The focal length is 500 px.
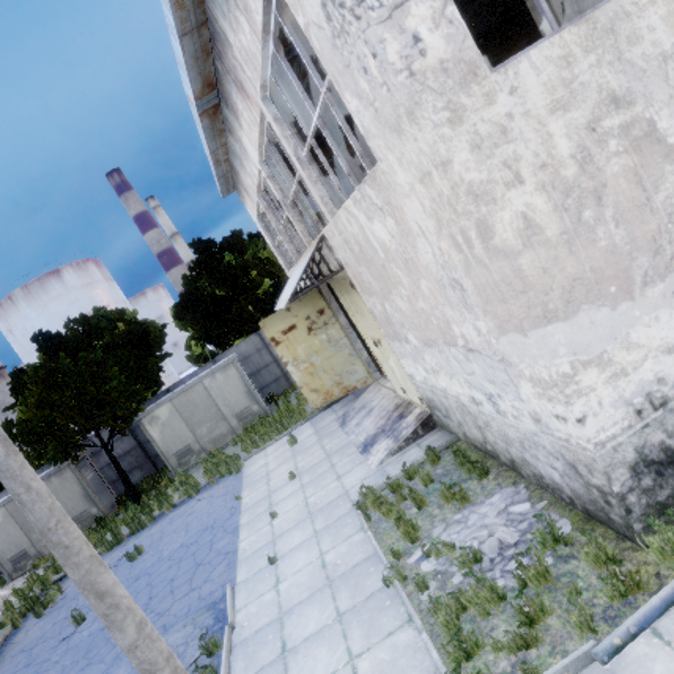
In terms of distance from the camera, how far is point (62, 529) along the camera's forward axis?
6640mm

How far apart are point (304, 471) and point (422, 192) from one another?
34.5 feet

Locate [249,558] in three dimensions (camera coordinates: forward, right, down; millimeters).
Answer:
(11192, -2009, 5056)

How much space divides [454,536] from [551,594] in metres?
2.10

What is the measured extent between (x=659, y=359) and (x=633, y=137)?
2.38 meters

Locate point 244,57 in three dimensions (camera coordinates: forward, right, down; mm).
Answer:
(9094, -1662, -4948)

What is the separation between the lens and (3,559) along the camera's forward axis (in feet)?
73.7

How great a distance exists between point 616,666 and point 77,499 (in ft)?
78.4

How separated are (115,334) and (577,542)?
25482 mm

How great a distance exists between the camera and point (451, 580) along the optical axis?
7.04 metres

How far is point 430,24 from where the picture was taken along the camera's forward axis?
513 cm

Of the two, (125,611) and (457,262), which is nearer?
(457,262)

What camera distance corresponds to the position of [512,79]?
529 centimetres

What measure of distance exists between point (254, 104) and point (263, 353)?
1845cm

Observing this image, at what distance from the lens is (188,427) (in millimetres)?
23631

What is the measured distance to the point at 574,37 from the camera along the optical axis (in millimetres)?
5382

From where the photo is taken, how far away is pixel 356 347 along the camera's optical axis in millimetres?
17473

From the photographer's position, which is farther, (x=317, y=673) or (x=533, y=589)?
(x=317, y=673)

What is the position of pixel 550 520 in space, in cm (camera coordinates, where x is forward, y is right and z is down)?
(657, 274, 239)

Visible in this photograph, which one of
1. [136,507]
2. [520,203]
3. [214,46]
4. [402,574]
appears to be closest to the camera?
[520,203]

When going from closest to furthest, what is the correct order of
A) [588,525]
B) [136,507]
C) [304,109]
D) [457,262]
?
[457,262]
[588,525]
[304,109]
[136,507]

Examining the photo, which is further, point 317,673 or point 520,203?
point 317,673

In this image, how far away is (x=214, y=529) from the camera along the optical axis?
1412 cm
